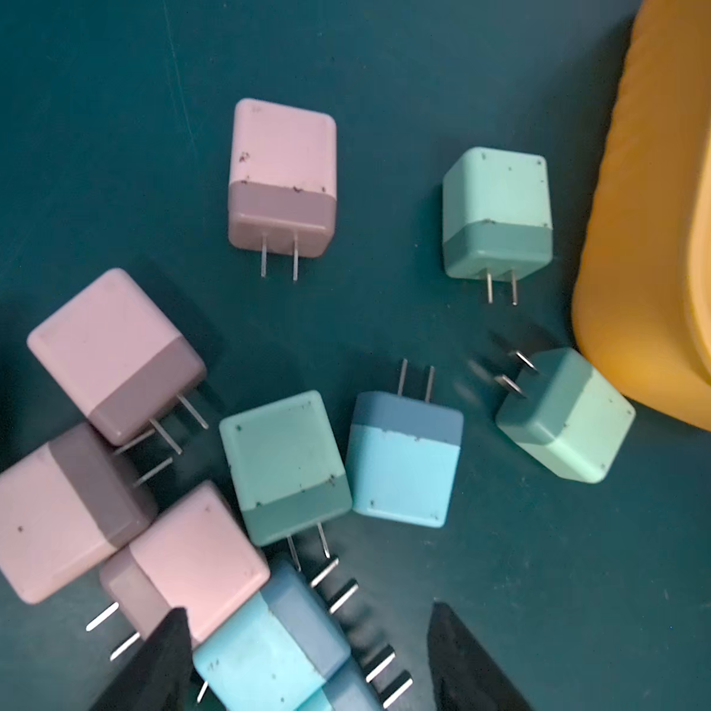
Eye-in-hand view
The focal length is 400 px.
The along-axis distance from the fingertips to the pastel pink plug @ (191, 554) works out to 35 millimetres.
The along-axis distance from the fingertips to the light teal rounded-cube plastic plug @ (271, 640) works out to 25 millimetres.
The in-plane displacement between the gripper axis and the light teal rounded-cube plastic plug @ (271, 640) amounts to 14 millimetres left and 55 millimetres down.
For alignment with the pastel pink plug @ (191, 554), the direction of travel is left.
